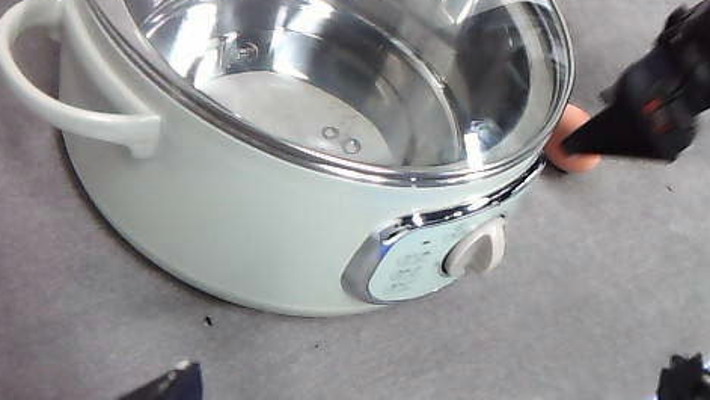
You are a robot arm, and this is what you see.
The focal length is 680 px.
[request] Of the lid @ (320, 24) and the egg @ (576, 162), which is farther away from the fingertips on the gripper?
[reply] the egg
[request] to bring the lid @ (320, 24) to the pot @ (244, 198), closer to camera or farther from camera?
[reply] closer
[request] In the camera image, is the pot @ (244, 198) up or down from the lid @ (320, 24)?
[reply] down
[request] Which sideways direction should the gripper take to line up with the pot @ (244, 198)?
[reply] left
